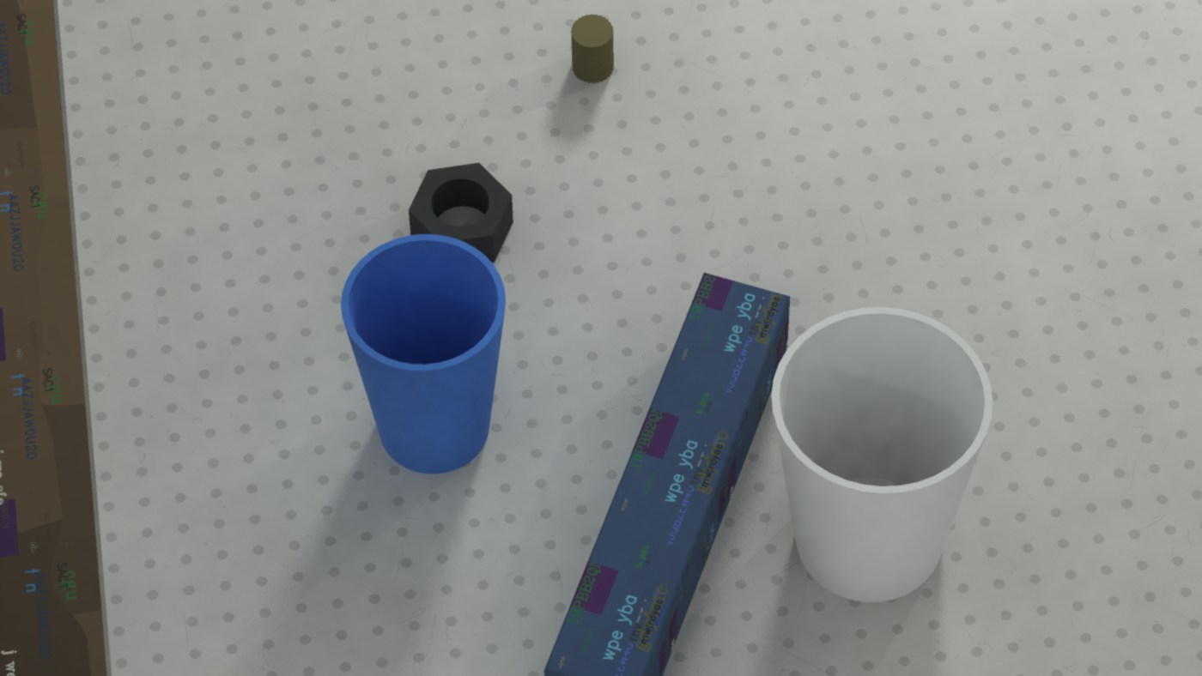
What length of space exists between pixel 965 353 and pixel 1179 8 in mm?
296

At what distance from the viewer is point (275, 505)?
1602mm

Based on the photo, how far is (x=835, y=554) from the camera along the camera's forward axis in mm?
1541

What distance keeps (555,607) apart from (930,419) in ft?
0.552

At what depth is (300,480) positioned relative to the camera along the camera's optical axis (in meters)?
1.608

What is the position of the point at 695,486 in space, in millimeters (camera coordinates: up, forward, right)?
(-59, 1556, 37)

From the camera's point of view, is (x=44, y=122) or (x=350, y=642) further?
(x=44, y=122)

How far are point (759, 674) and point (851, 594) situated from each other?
0.050 metres

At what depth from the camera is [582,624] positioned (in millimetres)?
1522

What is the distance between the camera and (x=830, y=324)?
4.991ft

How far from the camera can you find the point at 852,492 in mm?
1483

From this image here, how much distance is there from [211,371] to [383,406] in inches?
4.12

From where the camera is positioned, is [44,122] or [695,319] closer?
[695,319]

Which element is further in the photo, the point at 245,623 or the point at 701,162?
the point at 701,162

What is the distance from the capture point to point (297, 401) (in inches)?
64.15

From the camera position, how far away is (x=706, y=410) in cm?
157.6

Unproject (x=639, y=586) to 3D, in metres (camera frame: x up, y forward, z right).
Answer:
(-0.097, 1.531, 0.015)
